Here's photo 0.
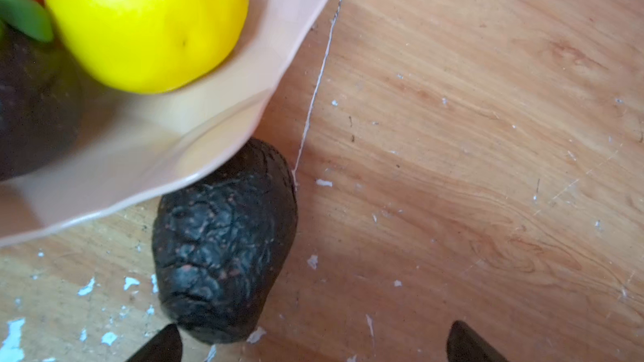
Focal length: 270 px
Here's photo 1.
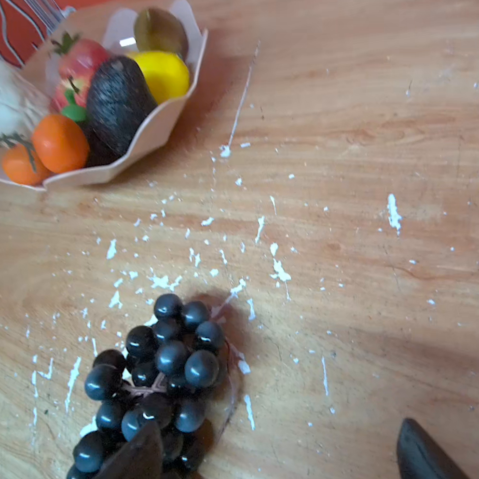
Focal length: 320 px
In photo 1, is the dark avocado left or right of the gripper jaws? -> Left.
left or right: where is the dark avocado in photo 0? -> Left.
